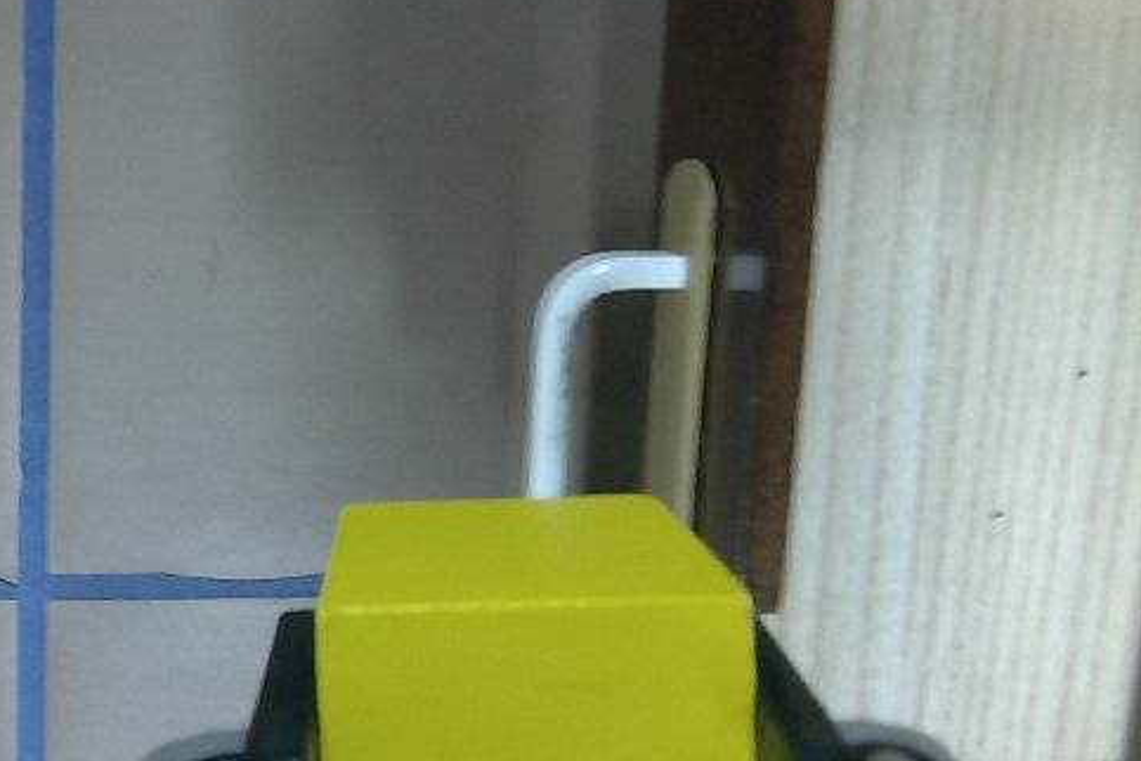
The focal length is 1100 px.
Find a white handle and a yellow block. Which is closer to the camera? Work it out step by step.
White handle: pixel (622, 270), depth ≈ 23.7 cm
Yellow block: pixel (537, 665), depth ≈ 12.5 cm
Depths: 12.5 < 23.7
Closer: yellow block
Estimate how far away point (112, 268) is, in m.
0.377
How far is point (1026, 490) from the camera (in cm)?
28.9
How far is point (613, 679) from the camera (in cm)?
12.6
